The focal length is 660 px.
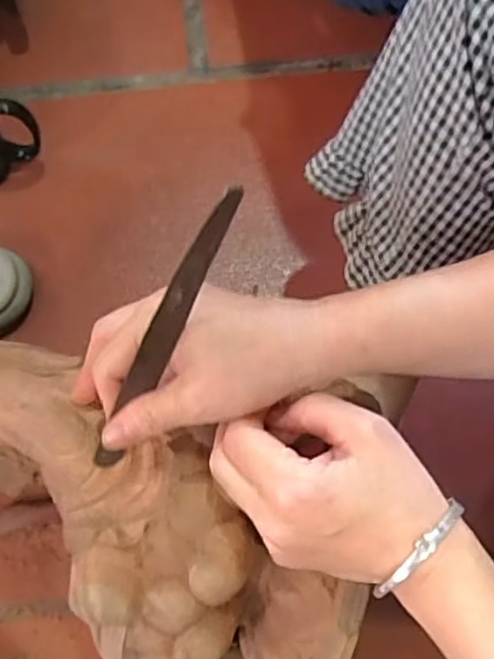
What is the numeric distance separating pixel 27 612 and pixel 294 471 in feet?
1.185

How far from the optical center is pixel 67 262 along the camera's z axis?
2.103 ft

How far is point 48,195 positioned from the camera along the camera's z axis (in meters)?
0.661

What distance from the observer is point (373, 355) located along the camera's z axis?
1.023 ft

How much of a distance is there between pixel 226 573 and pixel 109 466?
0.088m

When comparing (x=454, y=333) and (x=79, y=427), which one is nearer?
(x=454, y=333)

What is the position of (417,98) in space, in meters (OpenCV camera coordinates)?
(0.098, -0.131, 0.404)

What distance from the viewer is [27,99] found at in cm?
69.6

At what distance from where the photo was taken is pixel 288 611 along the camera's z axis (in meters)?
0.355

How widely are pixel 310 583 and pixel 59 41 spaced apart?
60.7 cm

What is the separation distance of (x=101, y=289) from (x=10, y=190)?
0.445ft

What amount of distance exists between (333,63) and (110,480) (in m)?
0.538

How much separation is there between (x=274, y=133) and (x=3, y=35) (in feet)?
0.971

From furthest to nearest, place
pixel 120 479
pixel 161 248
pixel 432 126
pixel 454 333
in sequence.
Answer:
1. pixel 161 248
2. pixel 432 126
3. pixel 120 479
4. pixel 454 333

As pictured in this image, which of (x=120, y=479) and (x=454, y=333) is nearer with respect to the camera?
(x=454, y=333)

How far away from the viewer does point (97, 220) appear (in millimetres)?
654

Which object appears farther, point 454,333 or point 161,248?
point 161,248

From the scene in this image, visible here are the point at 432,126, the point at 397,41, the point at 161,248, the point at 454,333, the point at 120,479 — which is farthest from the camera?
the point at 161,248

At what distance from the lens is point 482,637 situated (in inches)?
10.58

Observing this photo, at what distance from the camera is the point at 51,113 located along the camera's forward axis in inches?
27.23

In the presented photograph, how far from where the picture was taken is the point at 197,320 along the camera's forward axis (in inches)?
12.39

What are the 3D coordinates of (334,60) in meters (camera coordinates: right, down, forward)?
(0.090, -0.274, 0.728)

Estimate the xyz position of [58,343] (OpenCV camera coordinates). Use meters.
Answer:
(-0.181, 0.017, 0.623)
